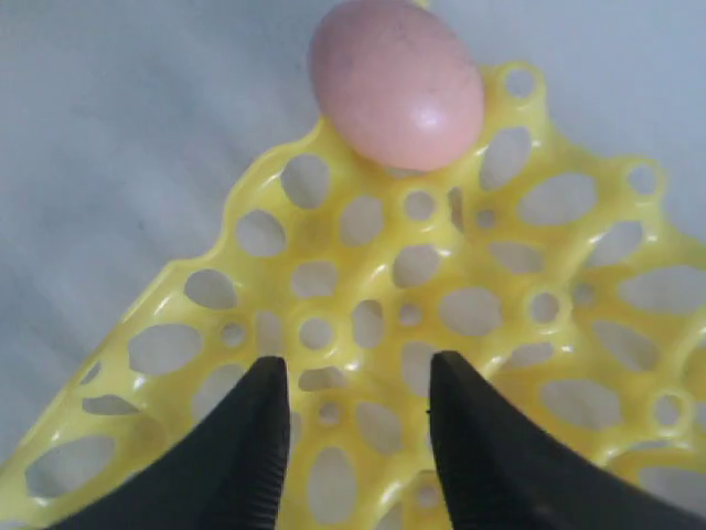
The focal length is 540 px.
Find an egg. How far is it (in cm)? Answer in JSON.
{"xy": [398, 83], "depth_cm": 15.1}
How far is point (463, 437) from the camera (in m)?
0.092
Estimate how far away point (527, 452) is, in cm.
7.8
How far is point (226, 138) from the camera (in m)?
0.216
